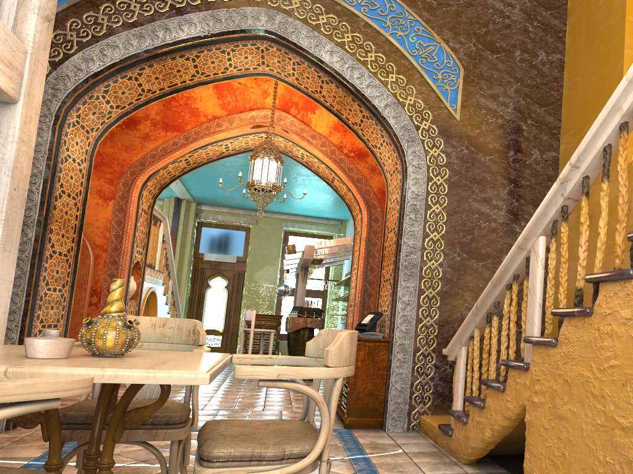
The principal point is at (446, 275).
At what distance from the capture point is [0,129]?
3.31m

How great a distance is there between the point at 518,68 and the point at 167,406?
18.8 ft

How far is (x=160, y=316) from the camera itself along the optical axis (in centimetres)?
1089

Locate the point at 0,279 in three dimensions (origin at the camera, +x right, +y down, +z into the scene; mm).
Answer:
(-2792, 29, 3317)

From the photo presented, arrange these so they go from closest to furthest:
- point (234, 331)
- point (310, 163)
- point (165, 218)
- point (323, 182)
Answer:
point (310, 163)
point (165, 218)
point (323, 182)
point (234, 331)

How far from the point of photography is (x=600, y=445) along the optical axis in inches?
111

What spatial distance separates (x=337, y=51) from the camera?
6055 millimetres

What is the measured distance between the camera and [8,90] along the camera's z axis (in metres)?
3.21

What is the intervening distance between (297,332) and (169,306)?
13.0 ft

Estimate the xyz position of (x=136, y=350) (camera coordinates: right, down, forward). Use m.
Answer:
(-1.56, 0.39, 2.68)

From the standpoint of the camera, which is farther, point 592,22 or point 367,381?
point 592,22

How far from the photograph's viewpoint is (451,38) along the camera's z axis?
662 centimetres

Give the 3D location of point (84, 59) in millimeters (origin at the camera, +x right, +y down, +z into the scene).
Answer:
(-3634, -2161, 5282)

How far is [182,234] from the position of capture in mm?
15044

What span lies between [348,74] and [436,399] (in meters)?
3.94

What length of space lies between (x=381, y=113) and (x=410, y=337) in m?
2.69

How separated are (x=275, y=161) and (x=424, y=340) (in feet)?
12.4

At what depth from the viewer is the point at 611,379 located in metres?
2.78

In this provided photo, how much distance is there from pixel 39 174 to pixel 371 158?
5.21m

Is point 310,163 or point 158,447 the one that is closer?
point 158,447

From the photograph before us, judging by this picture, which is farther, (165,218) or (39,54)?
(165,218)

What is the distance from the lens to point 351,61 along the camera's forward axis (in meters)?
6.10

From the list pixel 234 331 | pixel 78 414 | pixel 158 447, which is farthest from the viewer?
pixel 234 331
